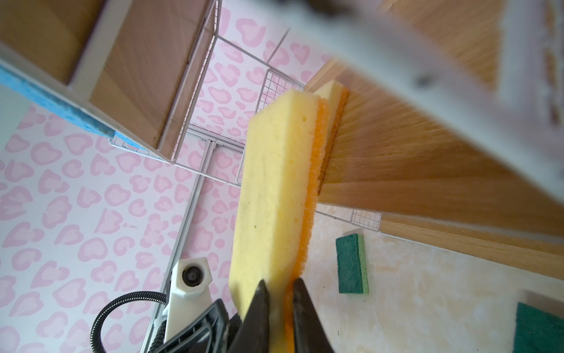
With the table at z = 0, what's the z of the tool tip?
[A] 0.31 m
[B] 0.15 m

A

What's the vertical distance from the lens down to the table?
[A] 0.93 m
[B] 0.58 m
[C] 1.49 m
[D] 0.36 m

D

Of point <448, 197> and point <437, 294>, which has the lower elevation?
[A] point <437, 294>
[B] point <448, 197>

A

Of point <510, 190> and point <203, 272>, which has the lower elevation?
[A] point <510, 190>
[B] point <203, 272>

A

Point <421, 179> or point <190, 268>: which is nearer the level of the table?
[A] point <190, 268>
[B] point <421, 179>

B

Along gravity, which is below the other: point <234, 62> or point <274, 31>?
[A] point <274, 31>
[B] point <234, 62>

A

